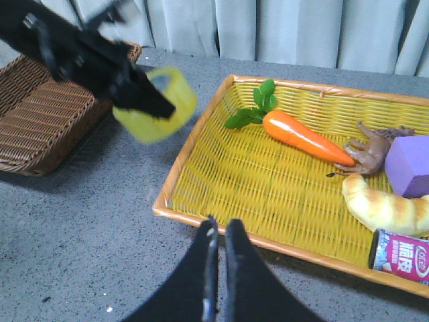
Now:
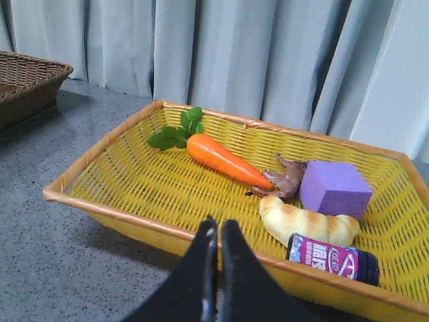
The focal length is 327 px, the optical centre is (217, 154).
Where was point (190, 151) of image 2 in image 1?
[266, 129]
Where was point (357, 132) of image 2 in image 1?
out of view
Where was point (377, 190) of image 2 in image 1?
out of view
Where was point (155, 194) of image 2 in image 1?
[240, 181]
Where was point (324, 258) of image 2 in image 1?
[411, 257]
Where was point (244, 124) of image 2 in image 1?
[320, 92]
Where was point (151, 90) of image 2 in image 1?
[217, 48]
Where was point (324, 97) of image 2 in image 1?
[414, 35]
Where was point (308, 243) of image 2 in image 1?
[394, 242]
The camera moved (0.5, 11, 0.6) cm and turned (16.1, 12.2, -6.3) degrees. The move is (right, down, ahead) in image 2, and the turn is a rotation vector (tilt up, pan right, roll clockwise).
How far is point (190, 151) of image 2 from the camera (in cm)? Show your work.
Match in image 1: (266, 129)
Lens distortion: small
Corrected for the turn = (266, 129) rotated by (-16.1, -12.2, 6.3) degrees = (193, 224)
Shift in y = 224 − 151 = 73 px
Pixels from centre = 224 − 154 = 70 px
Depth = (focal length × move down − pixels from centre × move ahead) ÷ shift = (327 × 11 − 70 × 0.6) ÷ 73 = (3597 − 42) ÷ 73 = 3555 ÷ 73 = 48.7 cm
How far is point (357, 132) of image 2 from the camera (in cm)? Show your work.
Match in image 1: out of view, so can't triangulate
Depth ≈ 66.3 cm
